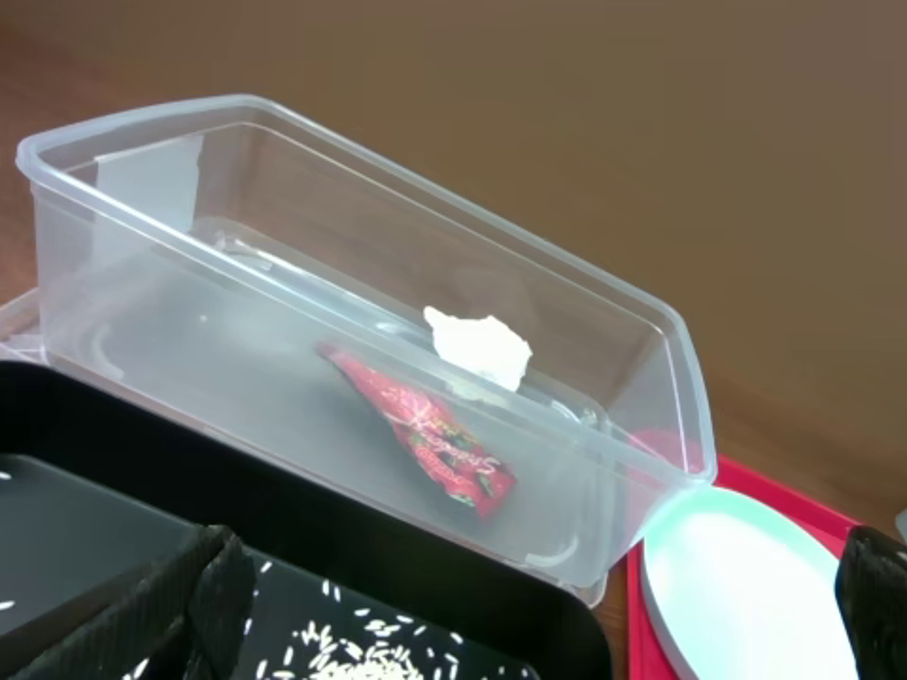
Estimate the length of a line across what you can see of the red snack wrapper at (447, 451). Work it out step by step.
Physical size ~ 9.1 cm
Edges: (362, 363), (500, 506)
Size in pixels = sqrt((500 - 362)**2 + (506 - 363)**2) = 199 px
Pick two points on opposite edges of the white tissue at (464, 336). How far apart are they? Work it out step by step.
Physical size ~ 6.8 cm
Edges: (426, 319), (526, 364)
Size in pixels = sqrt((526 - 426)**2 + (364 - 319)**2) = 110 px
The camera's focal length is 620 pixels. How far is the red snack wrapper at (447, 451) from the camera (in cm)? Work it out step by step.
Distance = focal length * physical size / size in pixels = 620 * 9.1 / 199 = 28.4 cm
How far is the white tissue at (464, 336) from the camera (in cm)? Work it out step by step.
Distance = focal length * physical size / size in pixels = 620 * 6.8 / 110 = 38.3 cm
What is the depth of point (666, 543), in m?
0.37
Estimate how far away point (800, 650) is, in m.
0.35
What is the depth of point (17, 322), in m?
0.29
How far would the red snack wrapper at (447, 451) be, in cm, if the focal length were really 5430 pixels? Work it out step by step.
Distance = focal length * physical size / size in pixels = 5430 * 9.1 / 199 = 248.3 cm
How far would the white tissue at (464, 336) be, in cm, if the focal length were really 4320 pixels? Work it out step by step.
Distance = focal length * physical size / size in pixels = 4320 * 6.8 / 110 = 267.1 cm
